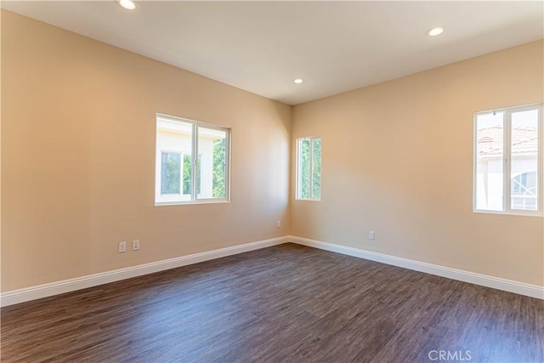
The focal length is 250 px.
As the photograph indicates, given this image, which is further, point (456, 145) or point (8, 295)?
point (456, 145)

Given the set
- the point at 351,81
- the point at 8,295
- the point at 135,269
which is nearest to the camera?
the point at 8,295

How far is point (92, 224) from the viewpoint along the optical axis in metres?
2.98

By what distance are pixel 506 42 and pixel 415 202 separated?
2167 mm

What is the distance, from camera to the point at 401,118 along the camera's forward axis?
3910 millimetres

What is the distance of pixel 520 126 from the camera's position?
3.03 m

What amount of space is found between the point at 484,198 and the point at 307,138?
304cm

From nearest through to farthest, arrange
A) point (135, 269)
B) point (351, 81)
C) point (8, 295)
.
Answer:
point (8, 295)
point (135, 269)
point (351, 81)

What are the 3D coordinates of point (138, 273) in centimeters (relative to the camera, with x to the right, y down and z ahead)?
(-176, 120, 332)

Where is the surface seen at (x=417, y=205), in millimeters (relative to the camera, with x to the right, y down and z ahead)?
(2142, 350, 3721)

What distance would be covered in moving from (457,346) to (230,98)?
4.23 metres

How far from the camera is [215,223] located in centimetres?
419

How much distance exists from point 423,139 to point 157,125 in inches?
152

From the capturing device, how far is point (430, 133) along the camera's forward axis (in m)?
3.61

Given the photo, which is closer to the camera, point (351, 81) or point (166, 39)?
point (166, 39)

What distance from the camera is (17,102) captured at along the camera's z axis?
2535 mm

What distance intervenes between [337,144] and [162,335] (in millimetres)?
3911

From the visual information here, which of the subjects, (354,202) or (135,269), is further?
(354,202)

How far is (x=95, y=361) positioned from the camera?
173 centimetres

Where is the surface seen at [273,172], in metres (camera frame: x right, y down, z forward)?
(0.03, -0.19, 5.12)

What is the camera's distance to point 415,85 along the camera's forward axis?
377 centimetres

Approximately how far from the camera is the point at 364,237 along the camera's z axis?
430cm

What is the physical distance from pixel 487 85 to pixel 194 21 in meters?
3.56
